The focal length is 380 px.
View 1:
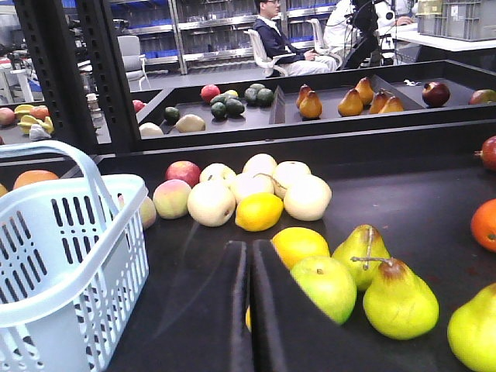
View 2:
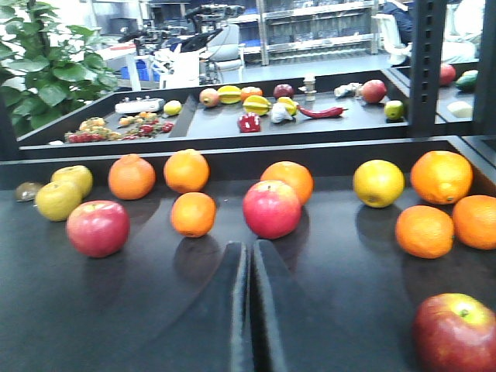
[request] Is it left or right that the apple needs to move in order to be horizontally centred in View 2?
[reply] right
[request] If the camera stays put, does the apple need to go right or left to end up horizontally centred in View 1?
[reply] left
